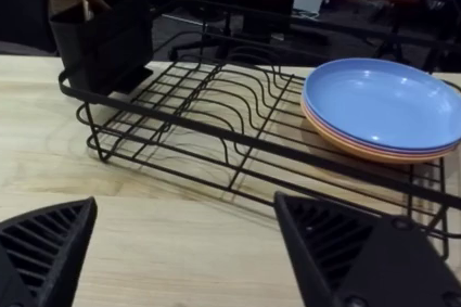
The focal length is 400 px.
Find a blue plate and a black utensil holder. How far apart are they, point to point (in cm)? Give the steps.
Blue plate: at (376, 99), depth ≈ 48.5 cm
Black utensil holder: at (104, 45), depth ≈ 46.0 cm
Gap in the image plane ≈ 33.3 cm
Depth gap = 48.5 - 46.0 = 2.5 cm
Straight-line distance = sqrt(gap in the image plane^2 + depth gap^2) = sqrt(33.3^2 + 2.5^2) = 33.4 cm
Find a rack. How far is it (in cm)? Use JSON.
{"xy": [248, 124], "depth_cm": 51.1}
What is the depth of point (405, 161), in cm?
39.3
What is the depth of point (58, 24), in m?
0.425
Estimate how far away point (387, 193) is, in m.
0.412
